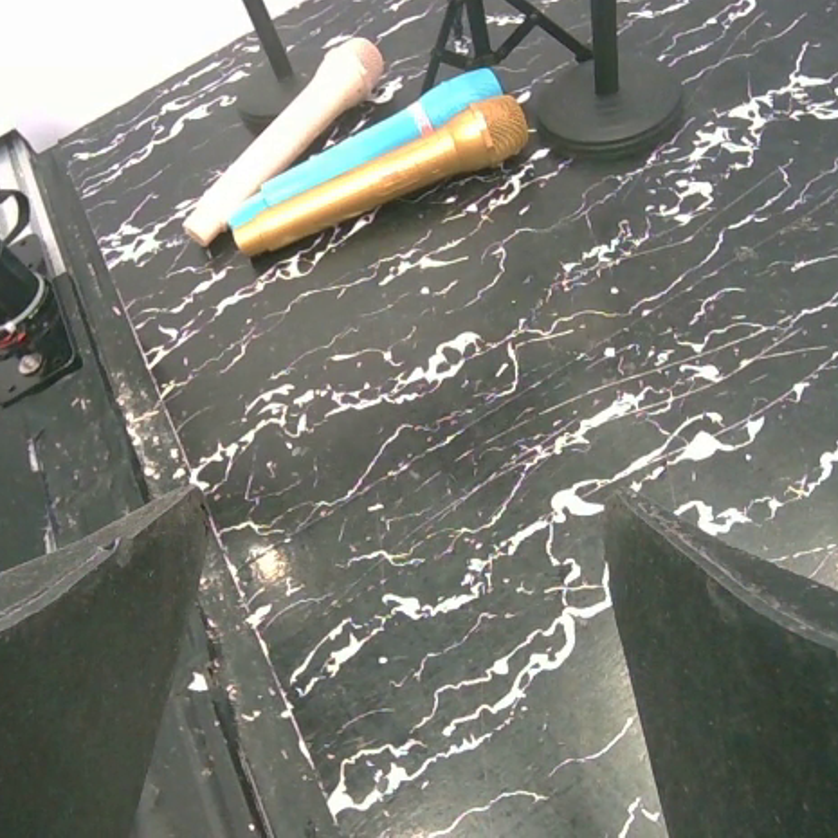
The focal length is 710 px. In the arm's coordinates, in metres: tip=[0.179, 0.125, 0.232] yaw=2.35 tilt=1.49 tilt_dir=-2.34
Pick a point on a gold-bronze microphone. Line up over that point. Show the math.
Gold-bronze microphone: at (485, 134)
Where the gripper would land: (525, 728)
Error right in the picture ≈ 0.013 m, ignoring height (the point only appears left of the landing spot because of the viewpoint)
Error up in the picture ≈ 0.386 m
Picture right, in the arm's axes = (cos(yaw), sin(yaw)) = (cos(2.35), sin(2.35)) = (-0.703, 0.711)
Picture up, in the arm's axes = (-sin(yaw), cos(yaw)) = (-0.711, -0.703)
Move = error right × picture right + error up × picture up = 0.013 × (-0.703, 0.711) + 0.386 × (-0.711, -0.703) = (-0.284, -0.262) m
Target = tip + move = (0.179, 0.125) + (-0.284, -0.262) = (-0.105, -0.137) m
Length of the move = √((-0.284)² + (-0.262)²) = 0.386 m
Lined up to begin with (within 0.02 m)? 0.386 ≥ 0.02, so no
